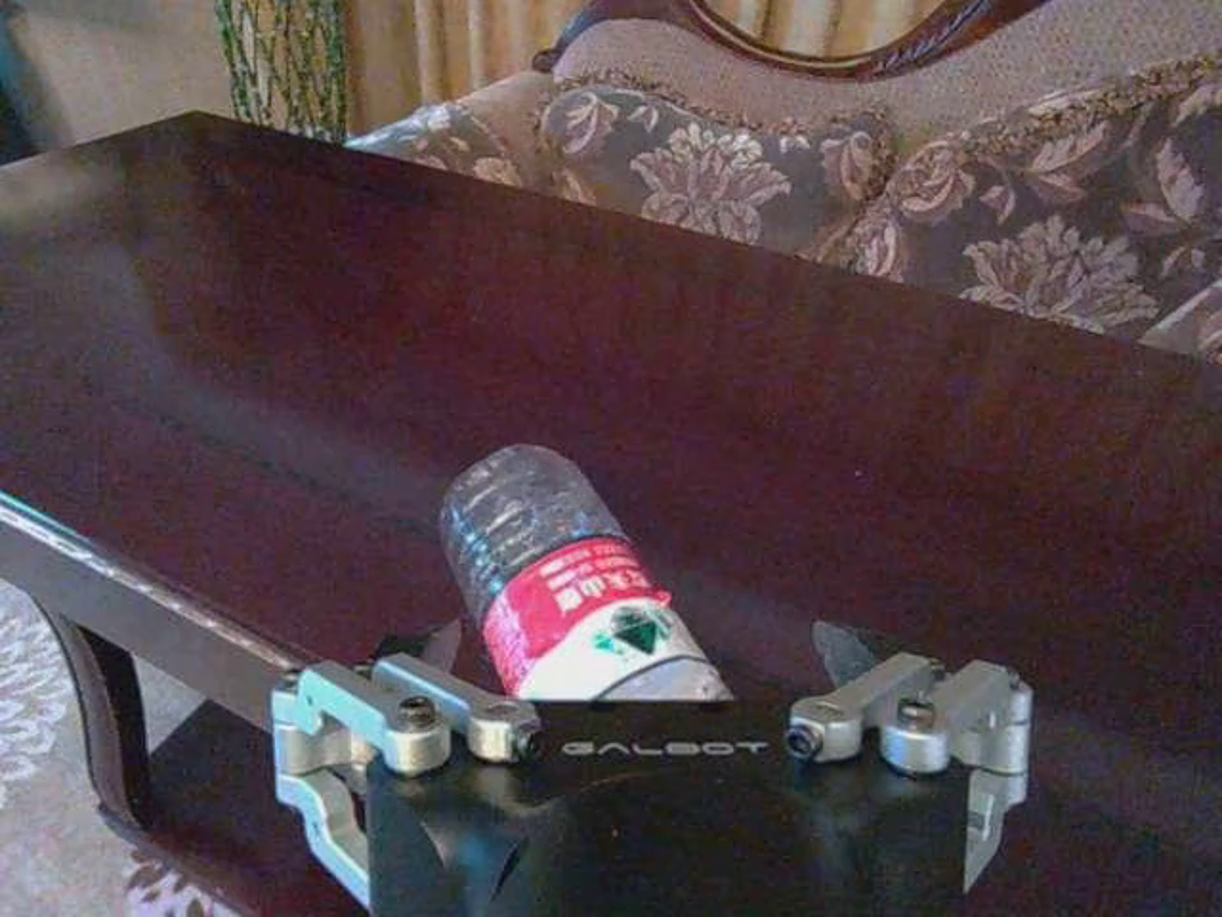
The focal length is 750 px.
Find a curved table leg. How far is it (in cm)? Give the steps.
Position in the image: (104, 673)
Endpoints: (83, 719), (140, 702)
Size in the image = sqrt((140 - 83)^2 + (719 - 702)^2) = 59 px
Physical size: about 6.7 cm
Depth = focal length * physical size / size in the image = 750 * 6.7 / 59 = 85.2 cm
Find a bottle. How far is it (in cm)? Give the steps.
Position in the image: (566, 606)
Endpoints: (491, 652), (637, 558)
Size in the image = sqrt((637 - 491)^2 + (652 - 558)^2) = 174 px
Physical size: about 6.0 cm
Depth = focal length * physical size / size in the image = 750 * 6.0 / 174 = 25.9 cm
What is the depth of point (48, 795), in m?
1.012
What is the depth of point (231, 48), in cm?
191.1
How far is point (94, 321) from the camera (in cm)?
47.1
